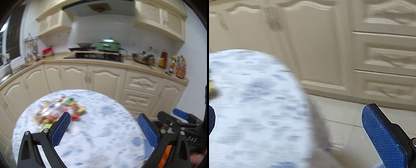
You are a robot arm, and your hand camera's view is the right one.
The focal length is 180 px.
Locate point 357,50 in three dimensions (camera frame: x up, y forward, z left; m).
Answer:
(0.147, 0.780, -0.208)

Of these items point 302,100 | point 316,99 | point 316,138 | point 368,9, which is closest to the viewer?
point 316,138

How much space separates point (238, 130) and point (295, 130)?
0.096m

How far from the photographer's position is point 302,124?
0.858ft

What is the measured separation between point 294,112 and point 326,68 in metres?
0.685

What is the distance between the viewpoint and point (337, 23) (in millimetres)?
712

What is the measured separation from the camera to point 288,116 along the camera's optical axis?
27.6 centimetres

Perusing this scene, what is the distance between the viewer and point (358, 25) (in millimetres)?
685

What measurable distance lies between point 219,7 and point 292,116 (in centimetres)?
94.6

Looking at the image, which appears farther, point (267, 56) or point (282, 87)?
point (267, 56)

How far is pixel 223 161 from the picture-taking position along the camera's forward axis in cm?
22.9

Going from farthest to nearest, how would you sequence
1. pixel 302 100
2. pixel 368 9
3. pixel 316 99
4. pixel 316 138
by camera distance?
1. pixel 316 99
2. pixel 368 9
3. pixel 302 100
4. pixel 316 138

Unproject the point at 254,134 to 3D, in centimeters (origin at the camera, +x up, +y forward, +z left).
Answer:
(-8.1, 26.0, 8.7)

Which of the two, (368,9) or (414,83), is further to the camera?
(414,83)

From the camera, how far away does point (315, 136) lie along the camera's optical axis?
254 millimetres

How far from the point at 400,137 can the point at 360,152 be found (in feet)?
2.948

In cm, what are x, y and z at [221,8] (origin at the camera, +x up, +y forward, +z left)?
(43.7, 89.0, 53.6)

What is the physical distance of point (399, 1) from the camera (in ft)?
1.780

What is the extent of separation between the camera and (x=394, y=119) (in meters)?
0.968

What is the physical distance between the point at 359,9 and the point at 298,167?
0.605 m

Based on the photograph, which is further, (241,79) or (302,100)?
(241,79)

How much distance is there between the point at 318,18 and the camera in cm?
73.1

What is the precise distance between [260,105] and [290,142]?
9.5cm
